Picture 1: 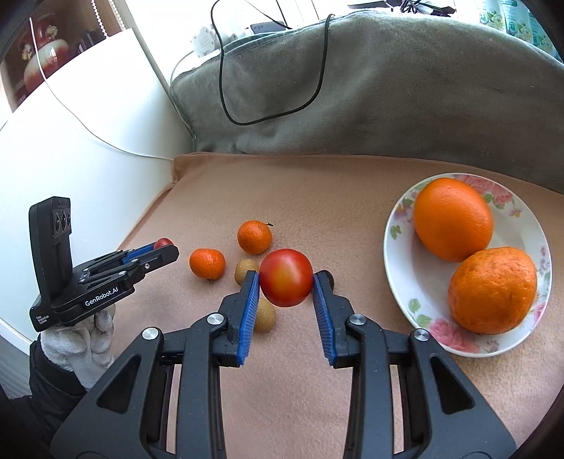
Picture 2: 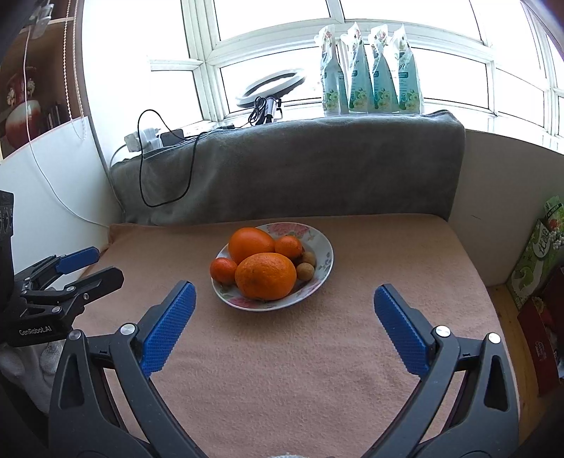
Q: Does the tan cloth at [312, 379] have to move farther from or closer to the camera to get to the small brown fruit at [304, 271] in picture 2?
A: farther
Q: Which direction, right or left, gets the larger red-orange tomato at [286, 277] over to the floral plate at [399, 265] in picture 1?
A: right
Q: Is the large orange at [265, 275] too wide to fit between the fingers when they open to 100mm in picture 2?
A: no
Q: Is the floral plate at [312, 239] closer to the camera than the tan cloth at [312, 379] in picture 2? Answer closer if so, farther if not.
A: farther
